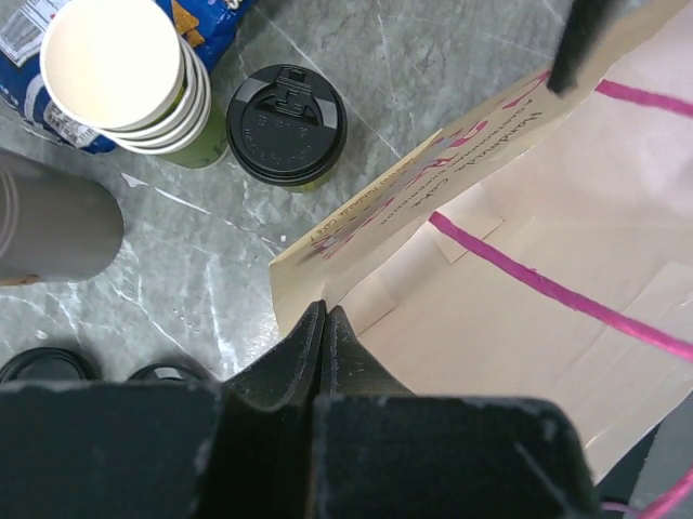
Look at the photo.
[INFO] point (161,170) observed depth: 0.421m
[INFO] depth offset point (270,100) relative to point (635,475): -0.099m
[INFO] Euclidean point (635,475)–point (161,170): 0.552m
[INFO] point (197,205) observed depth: 0.420m
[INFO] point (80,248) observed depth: 0.363m
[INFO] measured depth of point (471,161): 0.160m
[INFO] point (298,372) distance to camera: 0.085m
